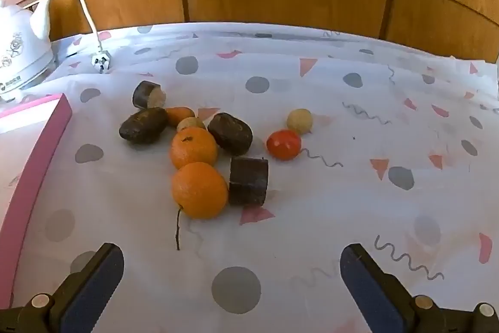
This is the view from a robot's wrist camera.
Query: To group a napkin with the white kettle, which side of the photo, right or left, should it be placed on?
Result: Left
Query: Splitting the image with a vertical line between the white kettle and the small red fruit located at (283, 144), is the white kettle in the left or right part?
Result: Left
